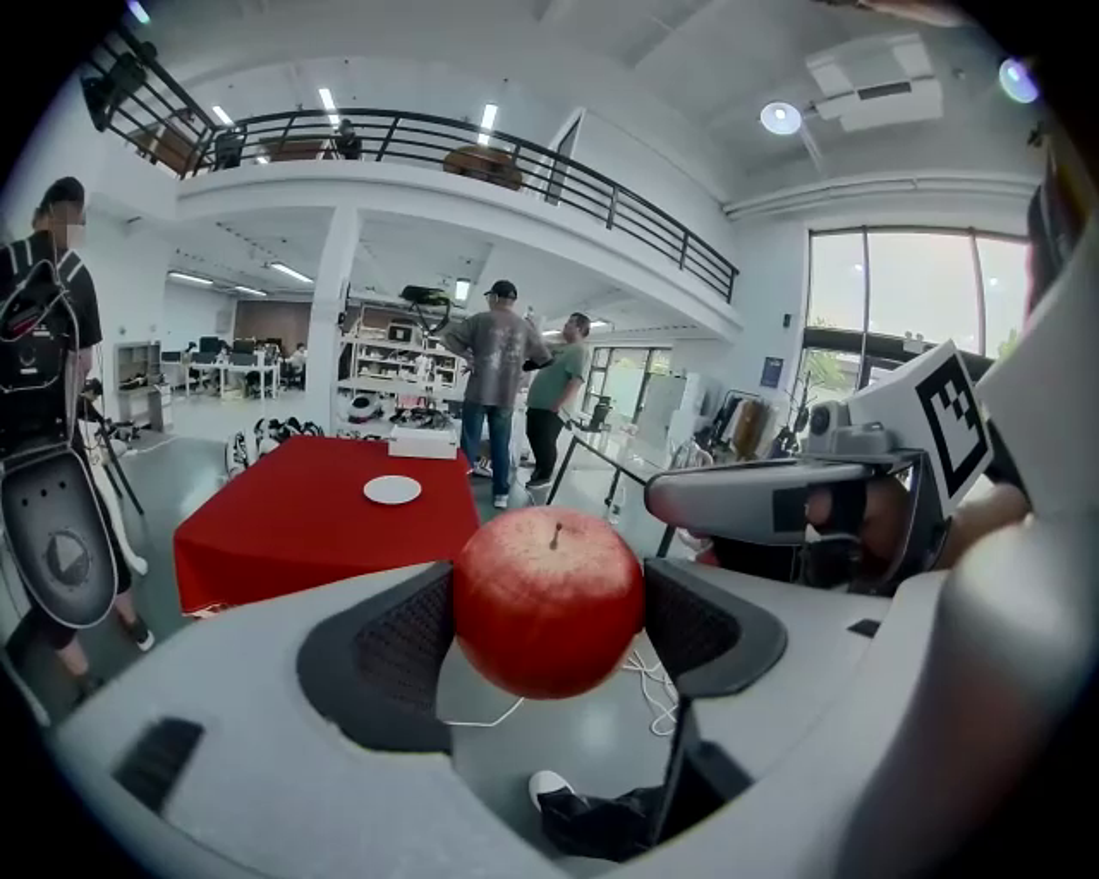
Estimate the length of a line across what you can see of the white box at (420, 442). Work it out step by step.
Physical size ≈ 24.4 cm
Edge pixels: (390, 441), (457, 444)
Size in the image = √((457 − 390)² + (444 − 441)²) = 67 px
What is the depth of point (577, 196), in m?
2.380
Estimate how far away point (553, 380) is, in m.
2.164
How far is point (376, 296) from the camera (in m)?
2.017
